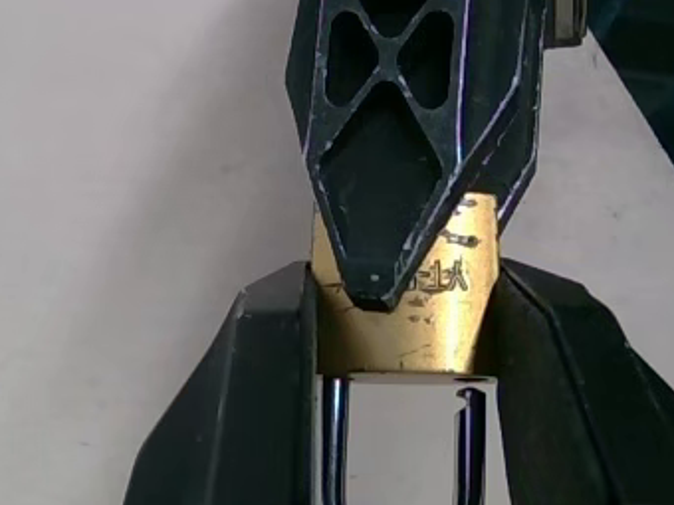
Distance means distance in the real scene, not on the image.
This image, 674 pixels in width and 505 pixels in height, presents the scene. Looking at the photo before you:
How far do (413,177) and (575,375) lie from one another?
0.029 metres

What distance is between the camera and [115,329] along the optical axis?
20.4 cm

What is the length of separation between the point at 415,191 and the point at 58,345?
142 millimetres

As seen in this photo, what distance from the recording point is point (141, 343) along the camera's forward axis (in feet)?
0.664

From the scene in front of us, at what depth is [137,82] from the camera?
264 millimetres

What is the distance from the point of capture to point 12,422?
0.189 metres

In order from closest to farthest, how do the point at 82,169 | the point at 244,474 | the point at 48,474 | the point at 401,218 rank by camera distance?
the point at 244,474 < the point at 401,218 < the point at 48,474 < the point at 82,169

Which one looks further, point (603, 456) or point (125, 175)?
point (125, 175)

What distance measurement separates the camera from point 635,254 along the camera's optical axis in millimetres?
238

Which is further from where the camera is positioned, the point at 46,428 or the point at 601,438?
the point at 46,428

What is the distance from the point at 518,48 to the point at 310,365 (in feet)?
0.143

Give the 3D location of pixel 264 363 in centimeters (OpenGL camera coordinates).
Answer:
(-0.7, -1.0, -7.3)

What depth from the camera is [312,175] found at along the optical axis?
3.63 inches

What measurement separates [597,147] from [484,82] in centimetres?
19.1

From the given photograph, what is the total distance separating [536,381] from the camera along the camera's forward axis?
0.257 feet

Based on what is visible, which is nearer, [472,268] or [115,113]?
[472,268]

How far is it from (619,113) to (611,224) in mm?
53

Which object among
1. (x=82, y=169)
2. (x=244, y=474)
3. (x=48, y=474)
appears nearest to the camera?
(x=244, y=474)

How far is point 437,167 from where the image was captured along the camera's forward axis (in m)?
0.087

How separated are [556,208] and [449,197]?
6.55 inches

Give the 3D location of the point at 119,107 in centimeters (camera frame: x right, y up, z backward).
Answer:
(-7.2, 4.8, -25.7)

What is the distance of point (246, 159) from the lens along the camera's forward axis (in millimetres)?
242

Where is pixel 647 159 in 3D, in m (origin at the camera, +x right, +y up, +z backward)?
(0.105, 0.032, -0.263)
